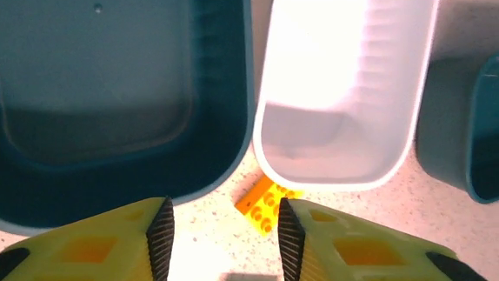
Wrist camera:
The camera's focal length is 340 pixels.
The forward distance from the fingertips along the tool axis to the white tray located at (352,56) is 0.246 m.
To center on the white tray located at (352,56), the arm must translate right.
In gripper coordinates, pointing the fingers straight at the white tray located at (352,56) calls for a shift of 0.123 m to the right and 0.049 m down.
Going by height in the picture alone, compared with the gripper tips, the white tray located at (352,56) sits higher.
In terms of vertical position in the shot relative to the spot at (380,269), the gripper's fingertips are further up.
